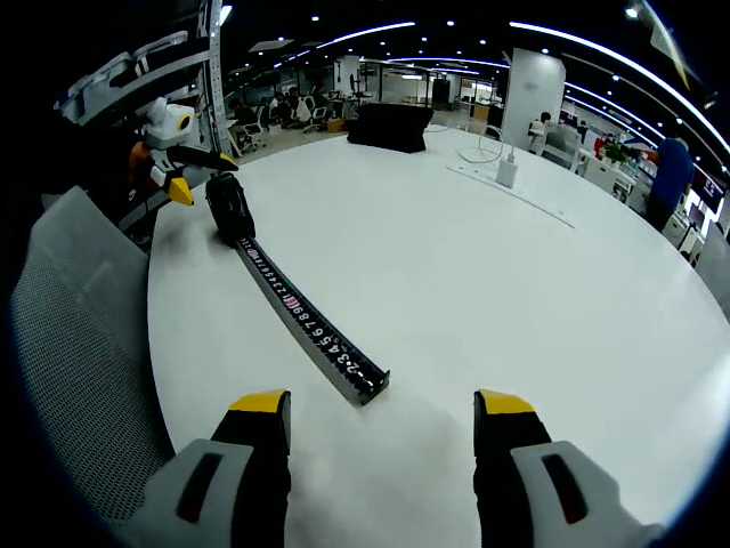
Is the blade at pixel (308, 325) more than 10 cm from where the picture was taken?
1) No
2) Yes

2)

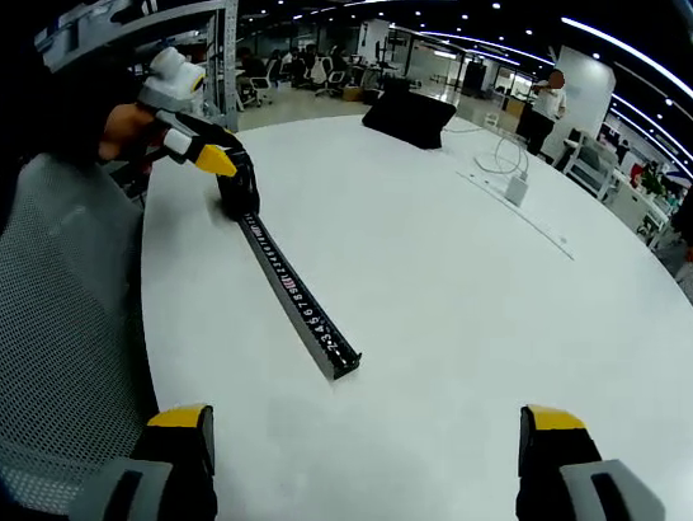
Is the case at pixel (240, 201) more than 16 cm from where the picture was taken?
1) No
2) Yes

2)

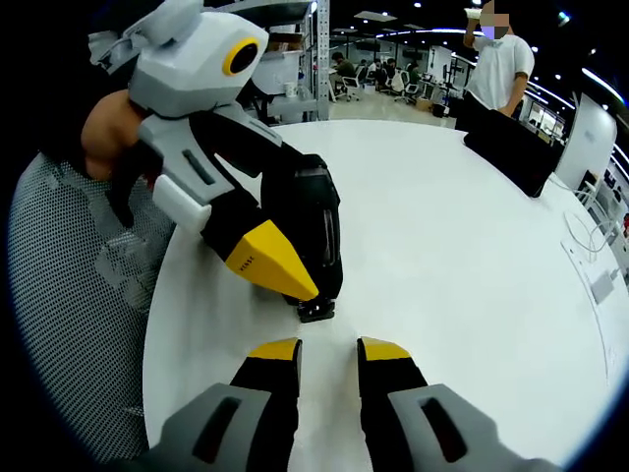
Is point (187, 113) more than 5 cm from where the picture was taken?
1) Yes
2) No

1)

